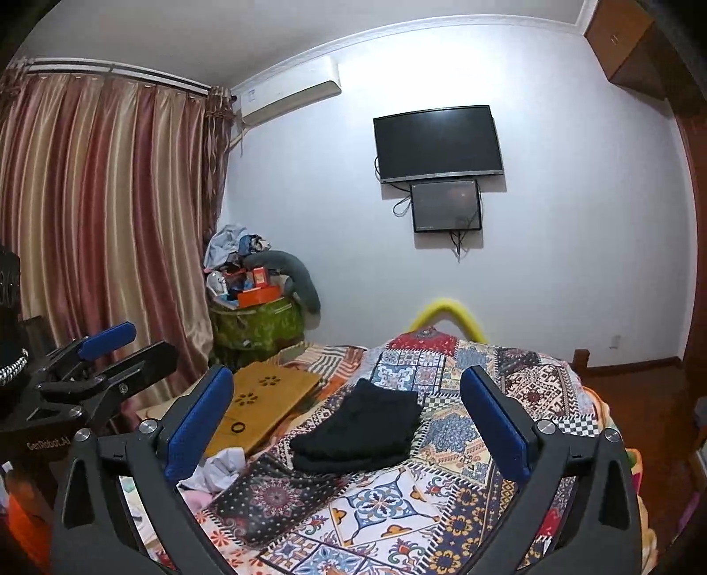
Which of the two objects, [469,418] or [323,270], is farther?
[323,270]

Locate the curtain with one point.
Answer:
(102,212)

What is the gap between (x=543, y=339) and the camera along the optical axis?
1.360 meters

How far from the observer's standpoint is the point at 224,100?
174.7cm

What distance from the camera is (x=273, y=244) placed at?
198.7 centimetres

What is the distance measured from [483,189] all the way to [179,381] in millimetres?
2180

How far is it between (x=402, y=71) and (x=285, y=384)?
1.907 m

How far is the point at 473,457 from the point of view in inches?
16.20

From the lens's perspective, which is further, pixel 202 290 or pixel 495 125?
pixel 202 290

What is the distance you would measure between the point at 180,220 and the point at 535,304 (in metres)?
2.372

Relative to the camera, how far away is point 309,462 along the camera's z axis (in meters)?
0.501

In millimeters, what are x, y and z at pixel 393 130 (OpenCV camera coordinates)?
(287, -976, 1409)

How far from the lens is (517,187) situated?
49.22 inches

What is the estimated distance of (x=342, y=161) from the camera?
1.650 m

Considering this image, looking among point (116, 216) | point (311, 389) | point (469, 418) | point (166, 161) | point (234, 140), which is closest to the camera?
point (469, 418)

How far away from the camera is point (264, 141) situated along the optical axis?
186.0cm

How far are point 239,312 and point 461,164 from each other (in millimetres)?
1595

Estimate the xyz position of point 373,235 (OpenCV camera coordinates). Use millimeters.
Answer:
(178, -360, 1681)
